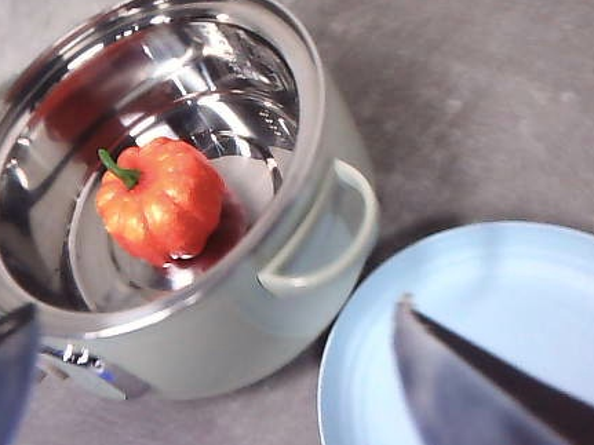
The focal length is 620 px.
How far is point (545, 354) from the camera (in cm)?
33.8
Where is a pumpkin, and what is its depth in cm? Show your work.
Position in the image: (160, 199)
Edges: (126, 252), (195, 149)
Span in pixels = √((195 - 126)² + (252 - 149)²) = 124 px
True span ≈ 7.6 cm
Depth = focal length × true span / span in pixels = 620 × 7.6 / 124 = 38.0 cm
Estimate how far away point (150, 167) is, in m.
0.379
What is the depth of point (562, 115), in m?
0.401
